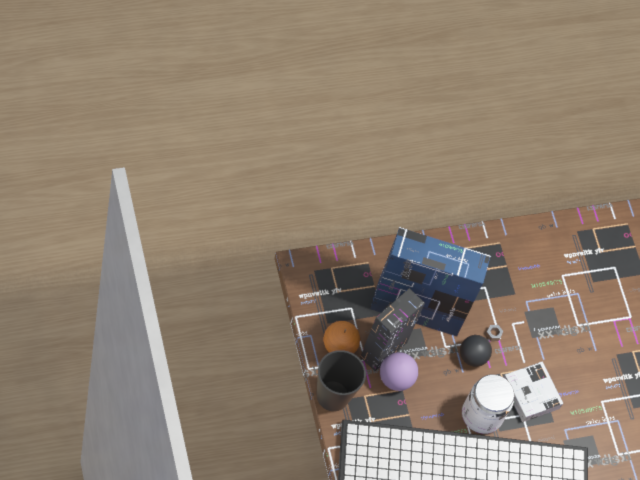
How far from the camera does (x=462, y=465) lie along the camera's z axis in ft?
11.410

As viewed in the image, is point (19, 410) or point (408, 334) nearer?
point (408, 334)

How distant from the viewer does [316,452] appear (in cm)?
447.9

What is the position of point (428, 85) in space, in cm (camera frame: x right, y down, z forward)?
(26.6, -37.9, 496.2)

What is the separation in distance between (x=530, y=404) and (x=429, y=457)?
0.209 meters

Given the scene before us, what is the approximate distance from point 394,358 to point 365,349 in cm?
5.6

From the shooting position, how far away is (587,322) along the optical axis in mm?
3659

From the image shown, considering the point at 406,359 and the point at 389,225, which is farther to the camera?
the point at 389,225

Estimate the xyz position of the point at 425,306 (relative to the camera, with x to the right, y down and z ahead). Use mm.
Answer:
(184, 116, 3542)

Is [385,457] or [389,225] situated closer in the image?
[385,457]

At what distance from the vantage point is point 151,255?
15.229 ft

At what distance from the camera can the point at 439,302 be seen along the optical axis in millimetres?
3515

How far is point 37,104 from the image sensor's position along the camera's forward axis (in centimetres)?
478.0

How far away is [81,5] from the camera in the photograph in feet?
16.152

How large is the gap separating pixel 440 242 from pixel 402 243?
0.217 feet

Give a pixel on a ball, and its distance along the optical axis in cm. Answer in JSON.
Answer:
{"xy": [475, 350], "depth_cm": 354.0}

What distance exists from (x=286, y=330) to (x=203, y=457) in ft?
1.200

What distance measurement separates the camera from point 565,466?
11.498ft
